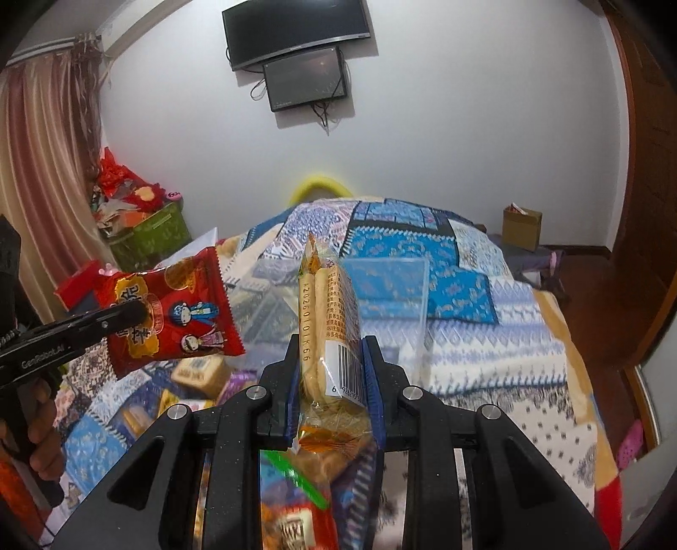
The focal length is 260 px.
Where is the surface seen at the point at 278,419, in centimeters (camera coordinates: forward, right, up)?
(6.8, -1.6, -4.1)

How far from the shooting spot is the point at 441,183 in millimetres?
1237

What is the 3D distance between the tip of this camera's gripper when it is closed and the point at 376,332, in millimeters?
213

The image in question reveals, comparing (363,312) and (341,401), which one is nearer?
(341,401)

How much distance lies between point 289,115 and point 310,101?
16.6 cm

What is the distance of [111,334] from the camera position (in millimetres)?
141

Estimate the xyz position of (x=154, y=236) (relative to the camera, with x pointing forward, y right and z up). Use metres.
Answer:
(1.331, -1.087, 0.271)

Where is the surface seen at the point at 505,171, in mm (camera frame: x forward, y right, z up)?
(1101, 952, 597)

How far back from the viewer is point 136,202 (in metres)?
1.262

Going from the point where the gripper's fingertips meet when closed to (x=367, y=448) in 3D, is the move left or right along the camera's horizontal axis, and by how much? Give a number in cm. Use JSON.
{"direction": "right", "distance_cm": 3.1}

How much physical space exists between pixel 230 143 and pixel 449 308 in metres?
1.471

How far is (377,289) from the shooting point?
1.244 feet

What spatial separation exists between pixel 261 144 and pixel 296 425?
58.83 inches

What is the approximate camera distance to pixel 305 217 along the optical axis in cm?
60.5

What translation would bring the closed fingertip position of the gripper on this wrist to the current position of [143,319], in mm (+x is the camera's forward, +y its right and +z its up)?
(30, -142, 7)

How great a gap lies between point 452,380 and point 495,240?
1177mm

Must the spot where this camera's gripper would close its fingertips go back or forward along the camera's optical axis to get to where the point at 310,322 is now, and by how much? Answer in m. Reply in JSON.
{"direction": "back", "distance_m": 0.026}

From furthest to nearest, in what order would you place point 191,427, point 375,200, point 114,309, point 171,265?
point 375,200 → point 171,265 → point 114,309 → point 191,427

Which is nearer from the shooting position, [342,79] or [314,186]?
[342,79]

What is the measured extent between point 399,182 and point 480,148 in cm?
49.4

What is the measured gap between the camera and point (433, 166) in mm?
1196

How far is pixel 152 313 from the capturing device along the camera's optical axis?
0.539 feet

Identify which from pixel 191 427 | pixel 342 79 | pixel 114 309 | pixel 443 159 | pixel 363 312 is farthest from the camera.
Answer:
pixel 443 159

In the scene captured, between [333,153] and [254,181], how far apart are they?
0.494 metres

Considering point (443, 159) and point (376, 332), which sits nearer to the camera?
point (376, 332)

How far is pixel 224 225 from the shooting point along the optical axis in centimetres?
162.0

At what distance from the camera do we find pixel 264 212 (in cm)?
152.7
